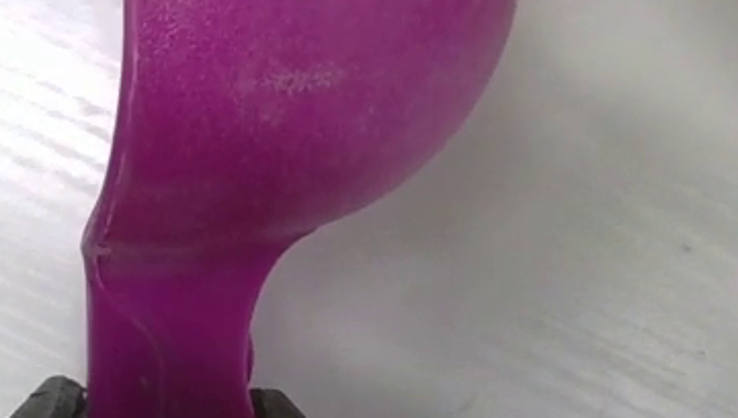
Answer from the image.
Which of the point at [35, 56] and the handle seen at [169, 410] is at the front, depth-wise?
handle seen at [169, 410]

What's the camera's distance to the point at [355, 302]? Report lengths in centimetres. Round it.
15

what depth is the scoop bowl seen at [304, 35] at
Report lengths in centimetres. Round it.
9

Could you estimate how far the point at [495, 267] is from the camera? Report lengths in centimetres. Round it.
15

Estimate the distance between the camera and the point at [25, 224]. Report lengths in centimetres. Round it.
15

